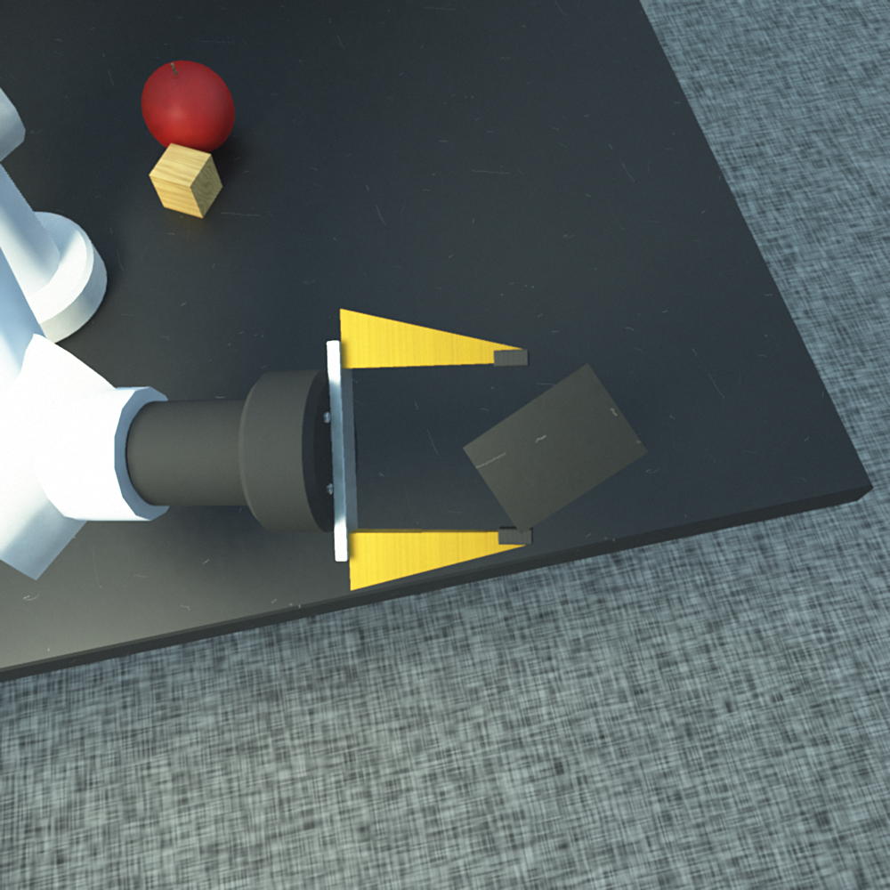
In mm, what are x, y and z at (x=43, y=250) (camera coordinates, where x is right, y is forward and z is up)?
(-304, 606, 147)

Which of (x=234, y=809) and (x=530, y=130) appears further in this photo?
(x=234, y=809)

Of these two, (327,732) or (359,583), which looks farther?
(327,732)

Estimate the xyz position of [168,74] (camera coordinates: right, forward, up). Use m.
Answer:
(-0.231, 0.669, 0.309)

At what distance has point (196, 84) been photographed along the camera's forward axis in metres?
0.668

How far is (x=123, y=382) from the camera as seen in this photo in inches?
24.57

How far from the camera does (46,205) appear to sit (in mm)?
702

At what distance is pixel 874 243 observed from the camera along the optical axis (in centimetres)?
172.9

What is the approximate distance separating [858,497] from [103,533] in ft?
1.809

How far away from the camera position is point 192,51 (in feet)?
2.573

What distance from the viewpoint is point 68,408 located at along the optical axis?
1.284 feet

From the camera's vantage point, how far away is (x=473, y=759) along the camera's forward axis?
129.0cm

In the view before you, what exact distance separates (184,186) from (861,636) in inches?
50.57

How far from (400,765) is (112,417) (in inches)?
41.34

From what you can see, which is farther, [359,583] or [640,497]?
[640,497]

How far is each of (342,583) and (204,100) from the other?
16.62 inches

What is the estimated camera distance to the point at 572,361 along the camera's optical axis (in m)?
0.628

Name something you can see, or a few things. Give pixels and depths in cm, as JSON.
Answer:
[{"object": "block", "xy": [554, 449], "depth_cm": 36.0}]
